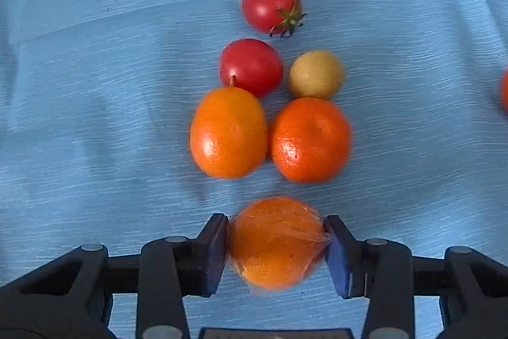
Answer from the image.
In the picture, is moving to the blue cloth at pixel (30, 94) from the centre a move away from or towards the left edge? towards
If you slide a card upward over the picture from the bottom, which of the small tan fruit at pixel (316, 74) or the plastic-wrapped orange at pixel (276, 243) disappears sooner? the plastic-wrapped orange
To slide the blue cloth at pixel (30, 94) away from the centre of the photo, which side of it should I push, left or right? right
